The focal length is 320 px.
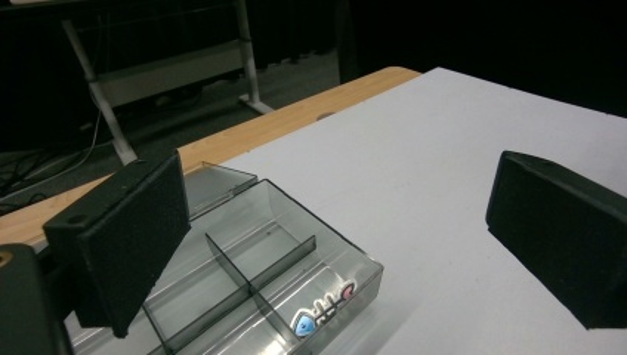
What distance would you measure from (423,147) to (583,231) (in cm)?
32.6

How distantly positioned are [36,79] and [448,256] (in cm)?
179.0

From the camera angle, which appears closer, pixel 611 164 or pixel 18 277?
pixel 18 277

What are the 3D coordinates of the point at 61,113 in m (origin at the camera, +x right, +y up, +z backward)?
(-1.176, 0.302, -1.483)

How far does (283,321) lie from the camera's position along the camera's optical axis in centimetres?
19.0

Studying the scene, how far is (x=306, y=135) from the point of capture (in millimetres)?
408

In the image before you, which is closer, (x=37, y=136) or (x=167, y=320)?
(x=167, y=320)

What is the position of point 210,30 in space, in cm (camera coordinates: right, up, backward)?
(-63.8, 91.4, -197.8)

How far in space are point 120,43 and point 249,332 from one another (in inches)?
78.11

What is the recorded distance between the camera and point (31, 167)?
1.560 meters

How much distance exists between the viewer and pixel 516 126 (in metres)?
0.411

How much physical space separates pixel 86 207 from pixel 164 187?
20 millimetres

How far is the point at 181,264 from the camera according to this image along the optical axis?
24.5cm

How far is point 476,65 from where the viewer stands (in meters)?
0.742

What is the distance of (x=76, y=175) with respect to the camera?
1511 mm

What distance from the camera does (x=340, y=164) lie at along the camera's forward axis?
1.170 ft

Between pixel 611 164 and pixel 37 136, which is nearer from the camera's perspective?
pixel 611 164
